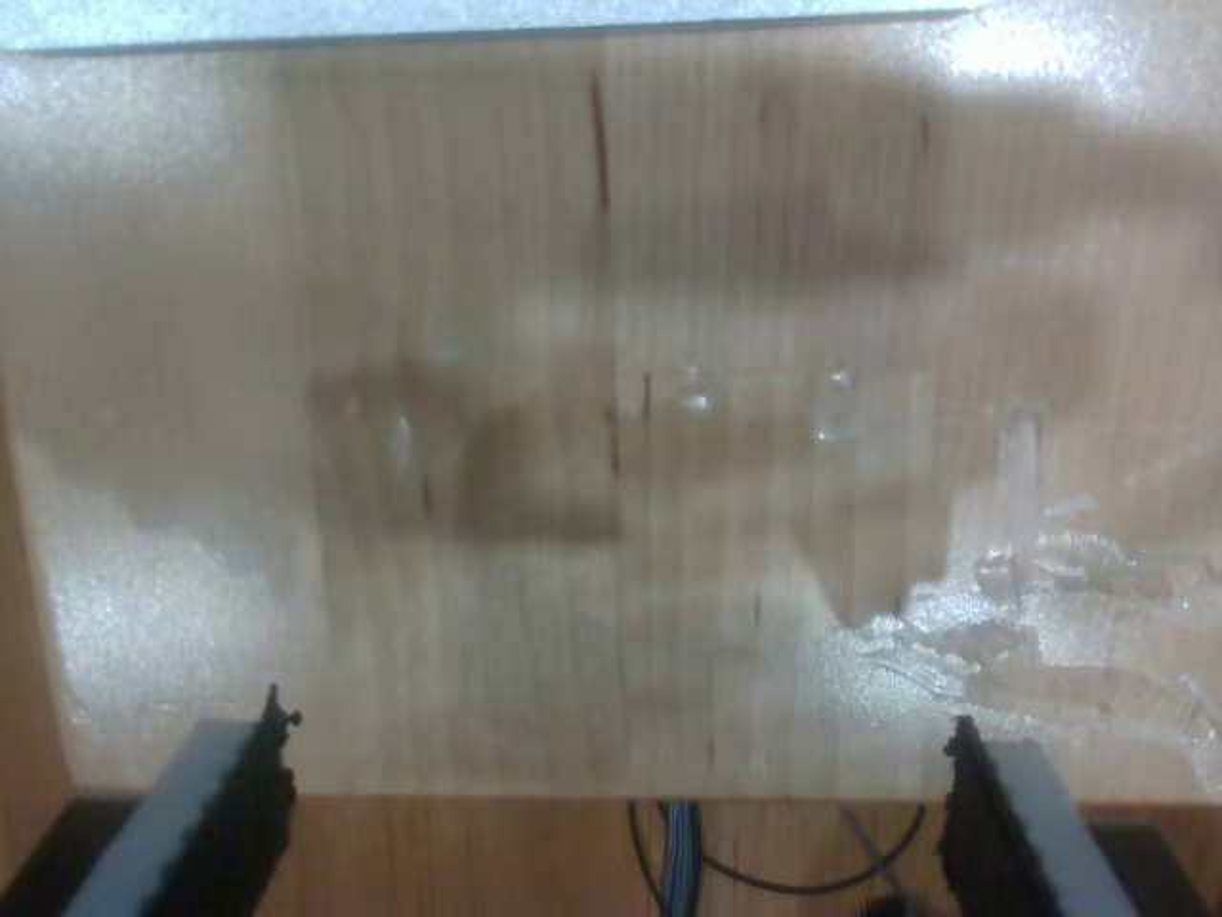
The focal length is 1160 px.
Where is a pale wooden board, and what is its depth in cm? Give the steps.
Position in the image: (608, 574)
Endpoints: (611, 39), (611, 791)
Size in pixels = 791 − 39 = 752 px
Real size ≈ 10.6 cm
Distance = focal length × real size / size in pixels = 1160 × 10.6 / 752 = 16.4 cm
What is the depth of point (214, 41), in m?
0.146
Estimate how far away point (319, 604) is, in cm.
16.9
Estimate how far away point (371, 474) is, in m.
0.163
